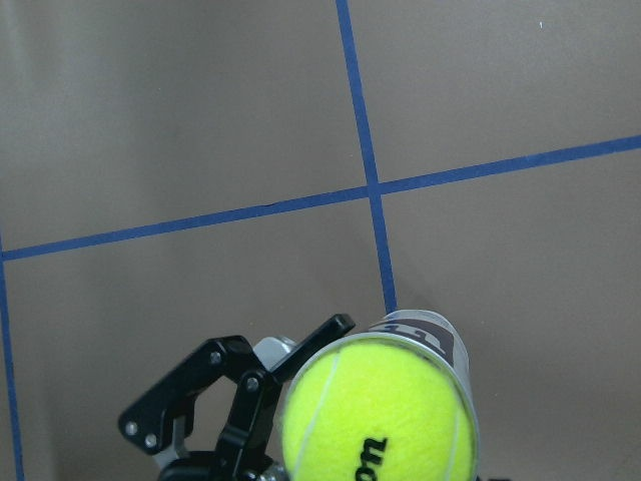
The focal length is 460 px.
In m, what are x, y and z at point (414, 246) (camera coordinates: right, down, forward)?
(0.077, 0.006, 0.383)

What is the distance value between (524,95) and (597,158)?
0.07 metres

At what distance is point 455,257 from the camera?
375 mm

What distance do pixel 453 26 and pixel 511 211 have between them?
0.16 m

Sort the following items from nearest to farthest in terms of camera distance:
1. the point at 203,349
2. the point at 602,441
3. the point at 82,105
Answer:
the point at 203,349, the point at 602,441, the point at 82,105

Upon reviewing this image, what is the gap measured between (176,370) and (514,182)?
29.1cm

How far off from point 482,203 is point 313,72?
18.4 cm

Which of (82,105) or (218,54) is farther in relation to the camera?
(82,105)

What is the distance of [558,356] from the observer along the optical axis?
1.164ft

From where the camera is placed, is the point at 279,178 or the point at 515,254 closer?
the point at 515,254

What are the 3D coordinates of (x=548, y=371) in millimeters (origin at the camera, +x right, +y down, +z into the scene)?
(176, 102, 356)

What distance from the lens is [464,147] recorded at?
0.38 meters

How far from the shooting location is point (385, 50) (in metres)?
0.39

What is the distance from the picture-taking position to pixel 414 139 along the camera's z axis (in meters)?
0.39

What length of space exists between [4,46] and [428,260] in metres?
0.49

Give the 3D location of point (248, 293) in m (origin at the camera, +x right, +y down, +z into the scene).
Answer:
(-0.065, 0.049, 0.418)

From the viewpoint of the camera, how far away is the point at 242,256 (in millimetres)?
420

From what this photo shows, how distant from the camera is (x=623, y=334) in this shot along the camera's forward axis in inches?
13.56

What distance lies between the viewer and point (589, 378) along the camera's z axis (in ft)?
1.15

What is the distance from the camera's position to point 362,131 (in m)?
0.40

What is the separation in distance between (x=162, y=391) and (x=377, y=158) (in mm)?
262

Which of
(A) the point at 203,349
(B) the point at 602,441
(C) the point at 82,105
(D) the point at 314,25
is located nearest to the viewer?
(A) the point at 203,349

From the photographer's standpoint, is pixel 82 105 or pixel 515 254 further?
pixel 82 105
